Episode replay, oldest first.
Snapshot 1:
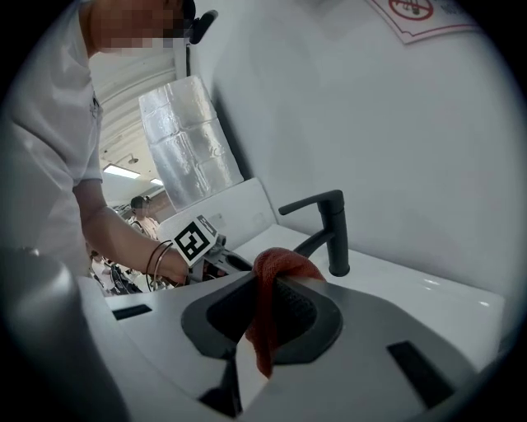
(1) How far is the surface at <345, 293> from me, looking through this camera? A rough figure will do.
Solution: approx. 0.05 metres
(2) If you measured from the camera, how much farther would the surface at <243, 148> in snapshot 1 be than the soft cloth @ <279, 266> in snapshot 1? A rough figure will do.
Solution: approx. 0.47 metres
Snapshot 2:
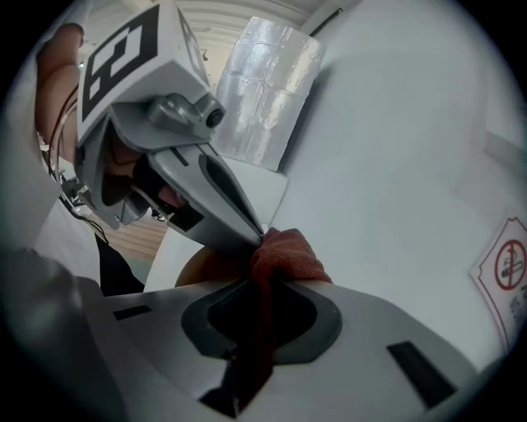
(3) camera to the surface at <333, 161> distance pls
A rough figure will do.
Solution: approx. 0.34 metres
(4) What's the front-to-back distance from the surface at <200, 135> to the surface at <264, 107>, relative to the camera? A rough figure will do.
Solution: approx. 0.33 metres
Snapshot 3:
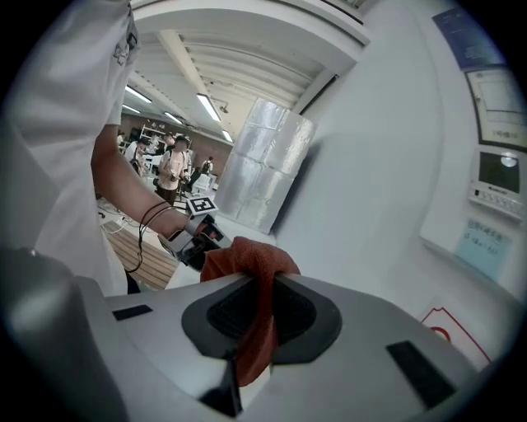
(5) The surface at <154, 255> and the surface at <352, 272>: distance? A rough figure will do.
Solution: approx. 1.83 metres
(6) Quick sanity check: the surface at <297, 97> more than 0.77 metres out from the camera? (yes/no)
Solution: yes
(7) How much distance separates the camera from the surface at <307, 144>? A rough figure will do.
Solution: approx. 0.59 metres
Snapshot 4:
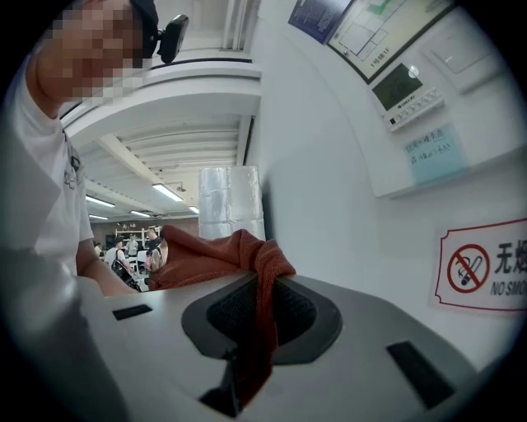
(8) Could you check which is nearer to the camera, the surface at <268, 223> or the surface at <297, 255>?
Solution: the surface at <297, 255>
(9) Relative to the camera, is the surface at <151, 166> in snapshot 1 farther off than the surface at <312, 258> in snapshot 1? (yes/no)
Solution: yes
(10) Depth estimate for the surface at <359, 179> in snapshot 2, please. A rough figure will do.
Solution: approx. 0.26 metres
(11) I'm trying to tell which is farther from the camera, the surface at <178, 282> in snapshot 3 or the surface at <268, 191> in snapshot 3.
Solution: the surface at <268, 191> in snapshot 3
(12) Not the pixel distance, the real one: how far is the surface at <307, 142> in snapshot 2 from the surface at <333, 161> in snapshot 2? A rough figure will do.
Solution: approx. 0.19 metres
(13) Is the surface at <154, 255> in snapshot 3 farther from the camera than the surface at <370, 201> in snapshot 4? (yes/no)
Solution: yes
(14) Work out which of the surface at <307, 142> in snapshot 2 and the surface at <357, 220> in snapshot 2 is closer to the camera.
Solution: the surface at <357, 220> in snapshot 2
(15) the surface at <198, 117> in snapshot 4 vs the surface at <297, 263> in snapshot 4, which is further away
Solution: the surface at <198, 117> in snapshot 4
